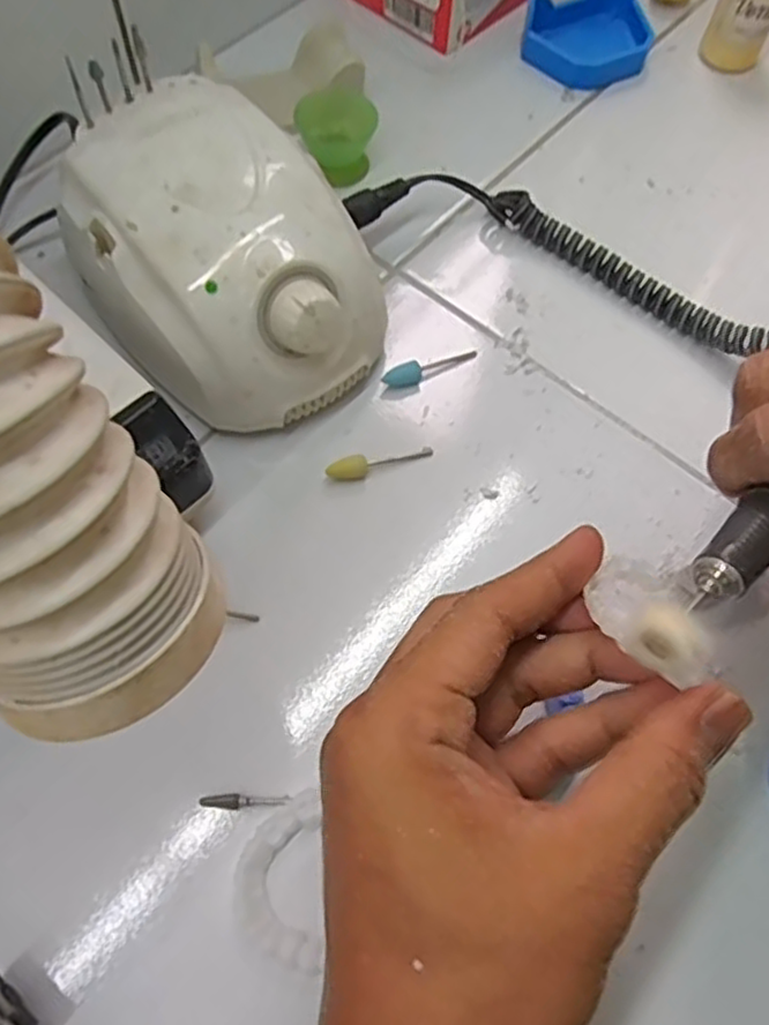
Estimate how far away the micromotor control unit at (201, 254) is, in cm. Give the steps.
Edges: (115, 104), (319, 412)
Physical span: about 16.4 cm
Span in the image = sqrt((319 - 115)^2 + (412 - 104)^2) = 369 px
Focal length: about 740 px
Distance from the camera = focal length * physical span / span in the image = 740 * 16.4 / 369 = 32.9 cm
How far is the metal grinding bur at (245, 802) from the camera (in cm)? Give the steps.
Edges: (198, 802), (288, 802)
Physical span: about 3.3 cm
Span in the image = 288 - 198 = 90 px
Distance from the camera = focal length * physical span / span in the image = 740 * 3.3 / 90 = 27.1 cm
